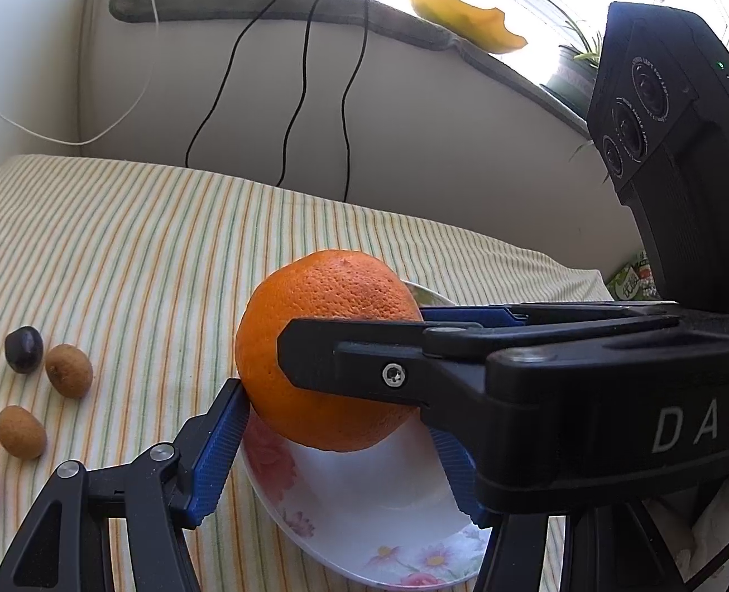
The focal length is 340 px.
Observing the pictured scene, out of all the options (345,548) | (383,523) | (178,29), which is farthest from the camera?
(178,29)

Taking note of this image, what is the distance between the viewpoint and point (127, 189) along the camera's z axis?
0.220 m

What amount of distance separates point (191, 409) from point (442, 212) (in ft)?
1.572

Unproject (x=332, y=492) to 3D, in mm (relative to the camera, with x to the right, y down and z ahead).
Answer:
(-13, 89, 137)

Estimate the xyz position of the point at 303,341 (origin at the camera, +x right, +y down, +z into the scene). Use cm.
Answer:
(-1.5, 1.2, 8.6)

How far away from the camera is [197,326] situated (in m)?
0.179

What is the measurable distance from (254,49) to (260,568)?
0.448 m

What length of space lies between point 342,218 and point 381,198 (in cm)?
22.4

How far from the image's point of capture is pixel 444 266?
1.024 ft

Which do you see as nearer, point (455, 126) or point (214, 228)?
point (214, 228)

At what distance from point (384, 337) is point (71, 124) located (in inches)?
20.46

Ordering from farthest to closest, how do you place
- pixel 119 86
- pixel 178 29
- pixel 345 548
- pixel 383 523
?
pixel 119 86
pixel 178 29
pixel 383 523
pixel 345 548

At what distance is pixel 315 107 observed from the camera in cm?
36.8

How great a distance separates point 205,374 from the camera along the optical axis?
0.537ft

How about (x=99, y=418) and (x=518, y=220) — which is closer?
(x=99, y=418)

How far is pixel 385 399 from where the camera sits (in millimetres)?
70

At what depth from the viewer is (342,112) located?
1.252ft

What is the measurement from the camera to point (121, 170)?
0.752 ft

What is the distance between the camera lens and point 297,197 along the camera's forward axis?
293 millimetres

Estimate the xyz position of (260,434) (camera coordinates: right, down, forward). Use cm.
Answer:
(-4.2, 5.8, 13.0)

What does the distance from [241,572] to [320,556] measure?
44mm

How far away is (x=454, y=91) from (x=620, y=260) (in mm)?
675
